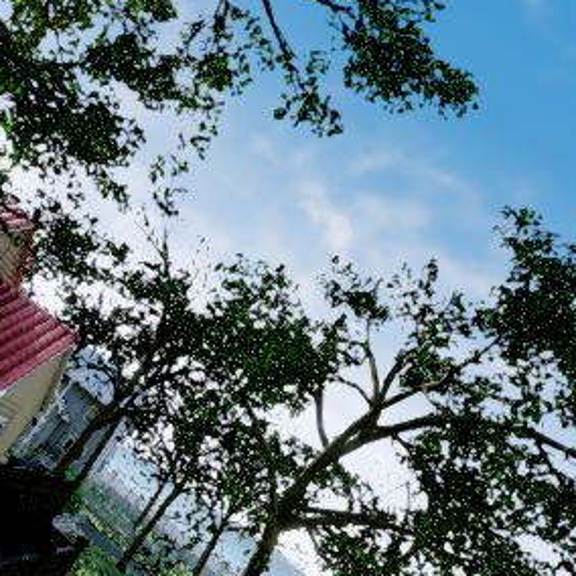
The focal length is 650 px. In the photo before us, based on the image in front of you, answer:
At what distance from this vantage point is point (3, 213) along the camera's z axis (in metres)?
27.5

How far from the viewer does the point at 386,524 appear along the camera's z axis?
1869 centimetres

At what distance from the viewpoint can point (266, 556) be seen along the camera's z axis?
13.5 meters

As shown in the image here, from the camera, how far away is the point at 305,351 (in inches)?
691

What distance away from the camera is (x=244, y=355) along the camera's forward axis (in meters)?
12.9

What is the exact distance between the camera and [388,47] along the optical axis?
2138cm

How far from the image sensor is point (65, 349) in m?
27.0

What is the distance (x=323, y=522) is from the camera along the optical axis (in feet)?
59.3
